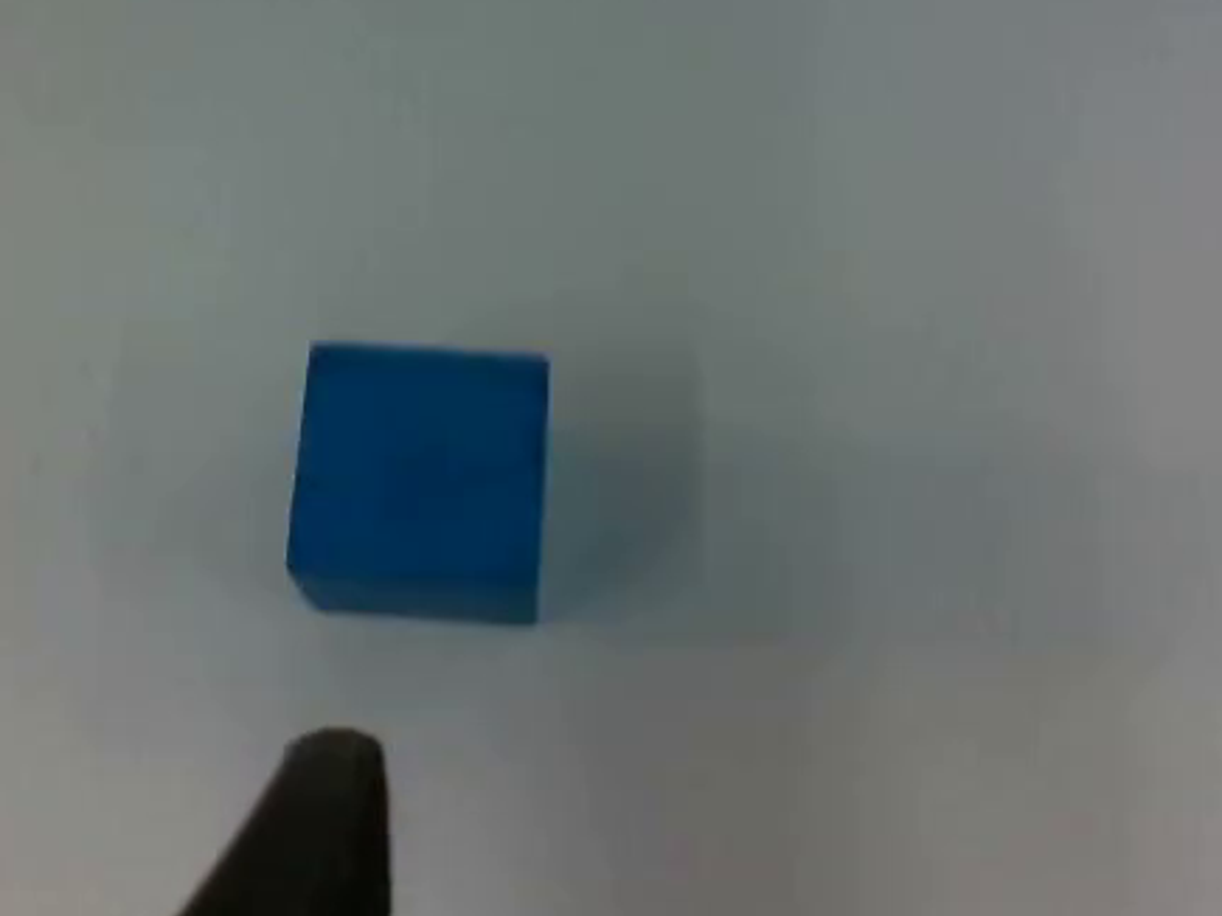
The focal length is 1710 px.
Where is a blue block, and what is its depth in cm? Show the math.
Location: (417, 515)
Endpoints: (298, 474), (542, 491)
Size in the image = √((542 - 298)² + (491 - 474)²) = 245 px
Physical size ≈ 4.9 cm
Depth = focal length · physical size / size in the image = 1710 · 4.9 / 245 = 34.2 cm
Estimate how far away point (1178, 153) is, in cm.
41.5
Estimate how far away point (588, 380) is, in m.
0.401
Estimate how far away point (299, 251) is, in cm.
41.7
